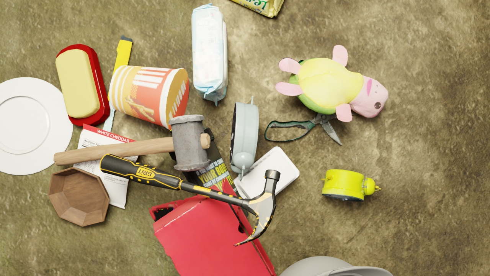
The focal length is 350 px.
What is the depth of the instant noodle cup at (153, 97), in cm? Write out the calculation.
Endpoints: (108, 97), (188, 97)
Physical size ≈ 16.1 cm
Size in pixels = 188 − 108 = 80 px
Distance = focal length × physical size / size in pixels = 350 × 16.1 / 80 = 70.4 cm
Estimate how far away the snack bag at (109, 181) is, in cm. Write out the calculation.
Endpoints: (126, 137), (109, 204)
Physical size ≈ 14.0 cm
Size in pixels = √((126 − 109)² + (204 − 137)²) = 69 px
Distance = focal length × physical size / size in pixels = 350 × 14.0 / 69 = 71.0 cm
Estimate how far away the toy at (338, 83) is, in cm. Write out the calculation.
Endpoints: (282, 59), (380, 111)
Physical size ≈ 22.6 cm
Size in pixels = √((380 − 282)² + (111 − 59)²) = 111 px
Distance = focal length × physical size / size in pixels = 350 × 22.6 / 111 = 71.3 cm
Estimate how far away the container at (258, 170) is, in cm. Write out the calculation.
Endpoints: (242, 197), (289, 158)
Physical size ≈ 12.6 cm
Size in pixels = √((289 − 242)² + (197 − 158)²) = 61 px
Distance = focal length × physical size / size in pixels = 350 × 12.6 / 61 = 72.3 cm
